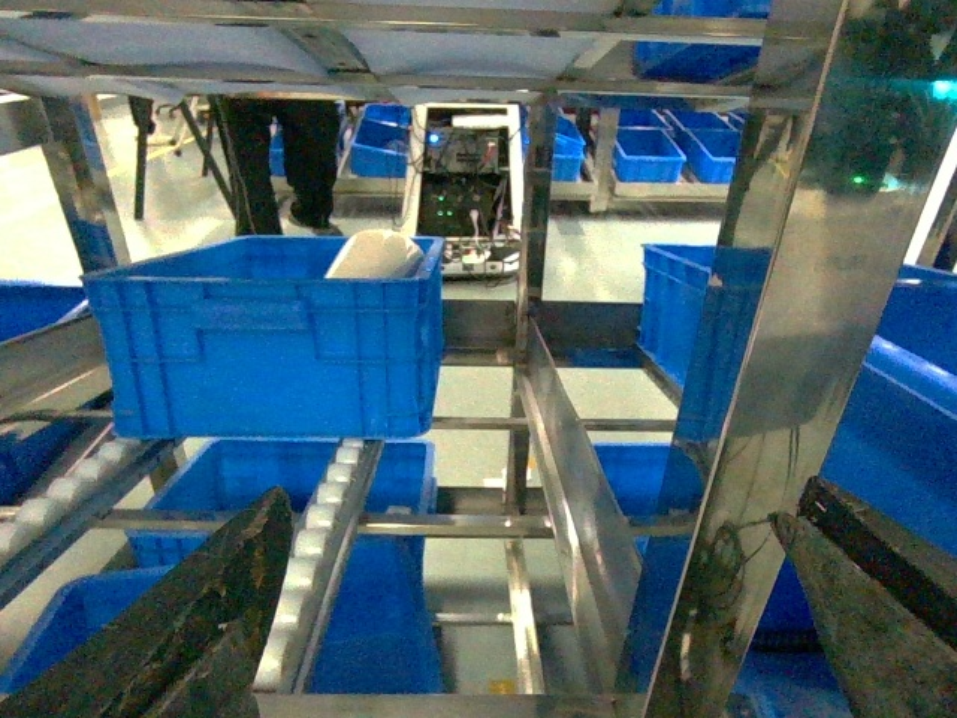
- the rack at (778, 344) side relative to gripper (left/right): right
- forward gap from the jaw tips along the gripper's axis to the rack at (778, 344): 81mm
